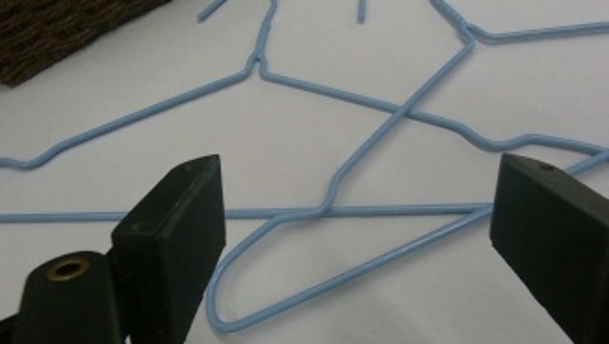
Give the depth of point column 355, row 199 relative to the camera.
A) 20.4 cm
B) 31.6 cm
A)
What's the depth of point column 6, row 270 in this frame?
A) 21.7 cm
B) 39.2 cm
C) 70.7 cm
A)
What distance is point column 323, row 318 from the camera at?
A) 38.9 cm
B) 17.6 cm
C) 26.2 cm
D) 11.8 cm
B)
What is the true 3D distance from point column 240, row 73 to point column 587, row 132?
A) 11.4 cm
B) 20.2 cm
B)
